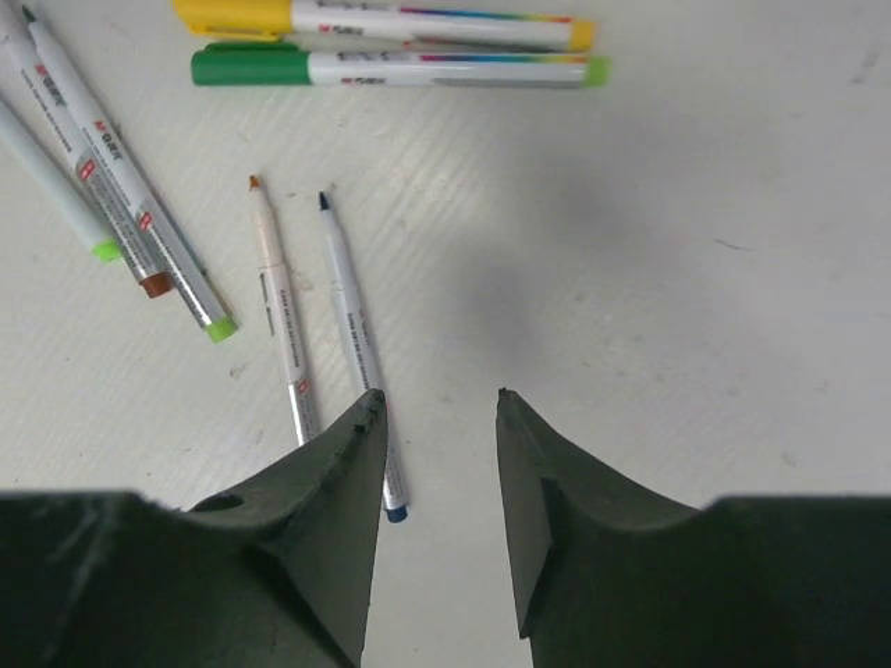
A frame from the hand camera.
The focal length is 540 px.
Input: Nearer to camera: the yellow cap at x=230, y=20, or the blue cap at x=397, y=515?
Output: yellow cap
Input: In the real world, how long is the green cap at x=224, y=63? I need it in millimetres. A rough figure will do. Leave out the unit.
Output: 40
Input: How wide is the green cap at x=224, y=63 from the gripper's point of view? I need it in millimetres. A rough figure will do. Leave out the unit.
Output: 14
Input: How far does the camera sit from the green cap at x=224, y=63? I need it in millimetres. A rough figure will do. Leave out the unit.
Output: 184
